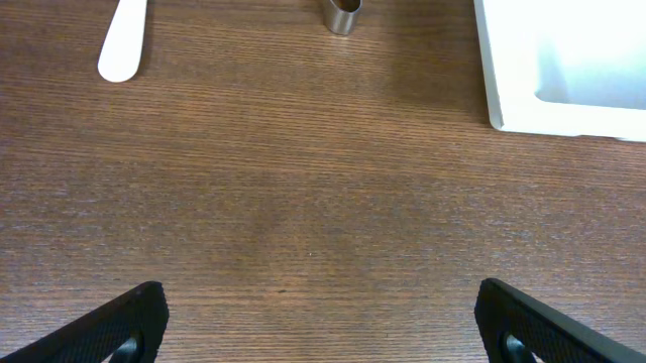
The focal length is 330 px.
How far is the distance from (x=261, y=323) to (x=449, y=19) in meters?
0.23

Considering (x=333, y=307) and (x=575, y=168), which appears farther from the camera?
(x=575, y=168)

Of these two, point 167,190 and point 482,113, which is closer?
point 167,190

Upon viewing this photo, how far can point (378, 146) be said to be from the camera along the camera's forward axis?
193 millimetres

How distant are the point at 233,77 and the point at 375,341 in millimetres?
168

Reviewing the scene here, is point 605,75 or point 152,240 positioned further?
point 605,75

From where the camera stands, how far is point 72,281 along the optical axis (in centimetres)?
15.9

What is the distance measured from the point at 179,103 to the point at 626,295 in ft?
0.90

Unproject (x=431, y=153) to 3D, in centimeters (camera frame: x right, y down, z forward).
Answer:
(6.4, -1.7, 19.4)

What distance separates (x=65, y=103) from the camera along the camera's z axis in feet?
0.60

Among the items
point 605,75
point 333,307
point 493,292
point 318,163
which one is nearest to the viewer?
point 493,292

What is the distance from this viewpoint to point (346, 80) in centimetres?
20.4

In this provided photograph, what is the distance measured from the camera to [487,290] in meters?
0.09

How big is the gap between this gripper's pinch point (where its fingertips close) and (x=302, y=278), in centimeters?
7.5

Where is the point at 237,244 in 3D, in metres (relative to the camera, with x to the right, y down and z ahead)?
(-0.045, 0.032, 0.170)

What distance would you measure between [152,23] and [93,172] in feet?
0.33

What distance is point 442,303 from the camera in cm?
17.0

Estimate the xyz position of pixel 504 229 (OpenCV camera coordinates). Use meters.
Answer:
(0.102, 0.026, 0.185)

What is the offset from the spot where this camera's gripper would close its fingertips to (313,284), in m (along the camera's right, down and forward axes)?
(-0.004, 0.019, 0.072)

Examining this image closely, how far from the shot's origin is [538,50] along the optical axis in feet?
0.72

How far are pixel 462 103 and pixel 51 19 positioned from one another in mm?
259

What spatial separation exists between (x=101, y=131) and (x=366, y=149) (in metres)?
0.15

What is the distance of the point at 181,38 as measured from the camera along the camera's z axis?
0.20 metres

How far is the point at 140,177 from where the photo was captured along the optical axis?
17.6 centimetres

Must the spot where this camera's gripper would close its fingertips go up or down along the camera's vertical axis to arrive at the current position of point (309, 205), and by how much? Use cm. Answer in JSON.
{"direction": "up", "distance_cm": 2.1}

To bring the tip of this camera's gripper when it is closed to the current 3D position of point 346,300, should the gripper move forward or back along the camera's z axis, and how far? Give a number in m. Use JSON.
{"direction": "forward", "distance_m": 0.072}

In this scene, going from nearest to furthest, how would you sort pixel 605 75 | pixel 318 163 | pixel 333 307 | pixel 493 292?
pixel 493 292 → pixel 333 307 → pixel 318 163 → pixel 605 75
